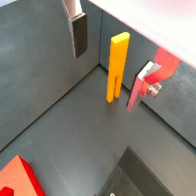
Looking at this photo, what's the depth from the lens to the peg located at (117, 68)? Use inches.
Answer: 11
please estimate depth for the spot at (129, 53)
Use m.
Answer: 0.36
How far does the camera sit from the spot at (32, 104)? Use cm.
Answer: 31
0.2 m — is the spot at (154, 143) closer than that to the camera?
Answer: no
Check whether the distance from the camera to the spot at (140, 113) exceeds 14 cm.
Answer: yes
